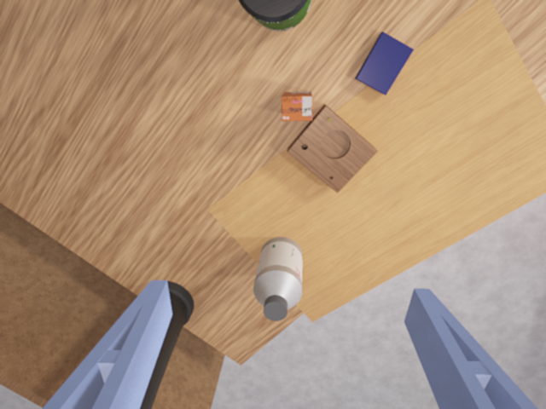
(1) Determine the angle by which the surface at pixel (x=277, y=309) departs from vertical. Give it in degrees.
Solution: 90°
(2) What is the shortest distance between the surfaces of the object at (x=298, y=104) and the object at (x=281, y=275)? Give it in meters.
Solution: 0.19m
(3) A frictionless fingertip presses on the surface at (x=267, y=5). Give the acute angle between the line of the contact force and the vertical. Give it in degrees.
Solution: 0°
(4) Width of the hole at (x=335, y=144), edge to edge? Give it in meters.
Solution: 0.04m
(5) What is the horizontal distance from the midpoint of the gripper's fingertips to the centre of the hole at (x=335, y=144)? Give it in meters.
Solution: 0.06m
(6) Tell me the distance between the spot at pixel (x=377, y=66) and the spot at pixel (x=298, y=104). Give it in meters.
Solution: 0.11m
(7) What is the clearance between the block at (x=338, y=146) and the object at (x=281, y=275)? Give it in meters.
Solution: 0.11m
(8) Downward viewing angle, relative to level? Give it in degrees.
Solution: 66°
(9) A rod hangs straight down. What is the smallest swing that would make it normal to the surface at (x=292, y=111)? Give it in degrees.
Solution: 0°
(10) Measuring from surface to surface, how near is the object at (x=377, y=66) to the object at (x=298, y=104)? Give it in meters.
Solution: 0.06m
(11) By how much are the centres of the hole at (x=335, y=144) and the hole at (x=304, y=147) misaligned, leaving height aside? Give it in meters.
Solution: 0.04m
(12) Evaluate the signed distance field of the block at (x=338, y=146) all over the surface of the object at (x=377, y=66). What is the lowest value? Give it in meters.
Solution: 0.05m
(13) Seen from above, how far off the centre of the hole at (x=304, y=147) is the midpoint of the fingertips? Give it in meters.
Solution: 0.04m
